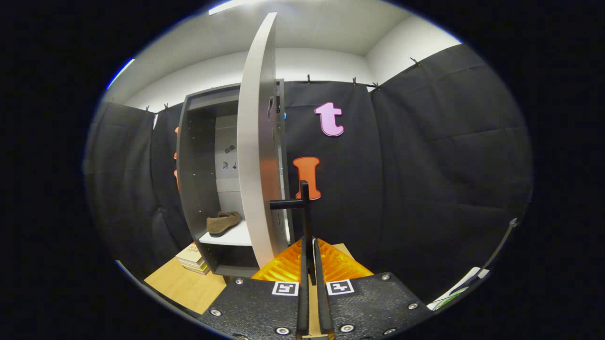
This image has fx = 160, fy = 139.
Question: Given 20 centimeters, is point (201, 157) nearer the camera than that?
Answer: no

Question: What's the distance between point (236, 220) and the shoe @ (223, 222), in cm? Reply in plain English.
Answer: Around 5.1 centimeters, point to point.

Question: Checking: how far is point (217, 178) from point (238, 231), in cm? Reply in plain English.
Answer: Close to 18.0 centimeters.

Question: Tell me how far into the scene point (190, 224) sits, measured from the camera. I need it in cm. Reply in plain English.
Answer: 25.4 centimeters or so.

Question: Does the shoe @ (223, 222) appear deeper in the image than point (222, 146)?
Answer: no

Question: Between point (236, 220) and point (291, 276), which is further from where the shot was taken? Reply in plain English.
Answer: Point (236, 220) sits farther back.

Question: Which object lies further away from the lens, point (217, 178) or point (238, 231)? Reply in plain English.
Answer: Farther: point (217, 178)

